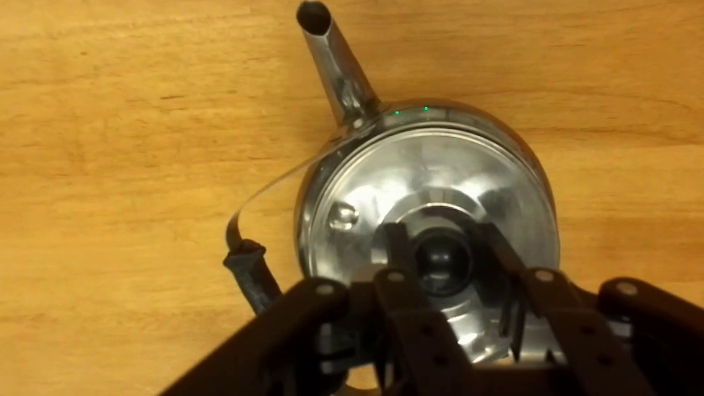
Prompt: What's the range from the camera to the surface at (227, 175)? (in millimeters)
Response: 259mm

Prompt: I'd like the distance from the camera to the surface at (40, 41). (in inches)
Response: 9.7in

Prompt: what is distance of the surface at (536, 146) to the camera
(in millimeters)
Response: 255mm

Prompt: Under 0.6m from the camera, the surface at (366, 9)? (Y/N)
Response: Y

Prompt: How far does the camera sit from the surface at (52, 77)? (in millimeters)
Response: 250mm

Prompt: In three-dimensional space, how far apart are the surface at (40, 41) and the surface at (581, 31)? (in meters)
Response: 0.272m

